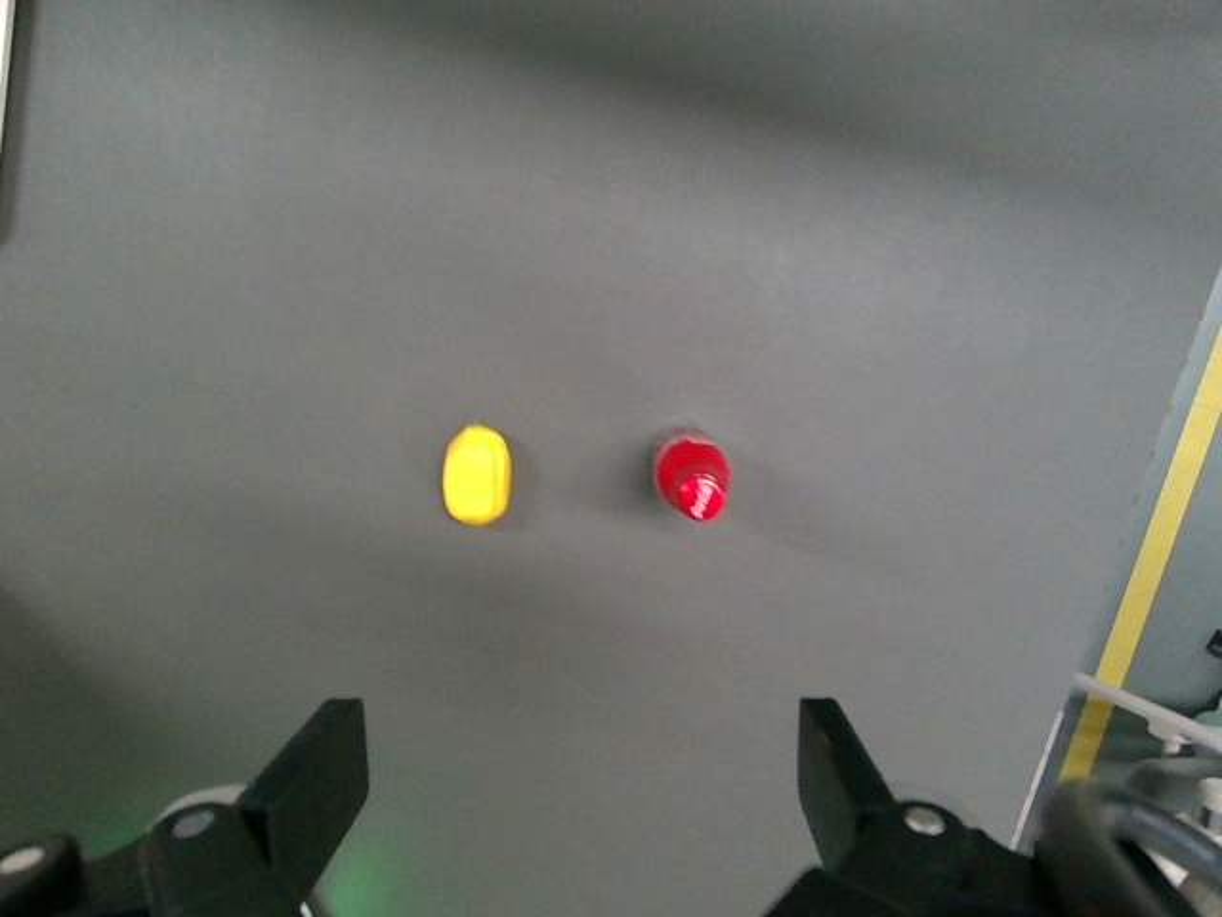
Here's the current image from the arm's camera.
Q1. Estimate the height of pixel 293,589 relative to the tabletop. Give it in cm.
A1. Pixel 293,589 is 0.0 centimeters above the tabletop.

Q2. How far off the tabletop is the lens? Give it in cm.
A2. The lens's height over the tabletop is 60.4 centimeters.

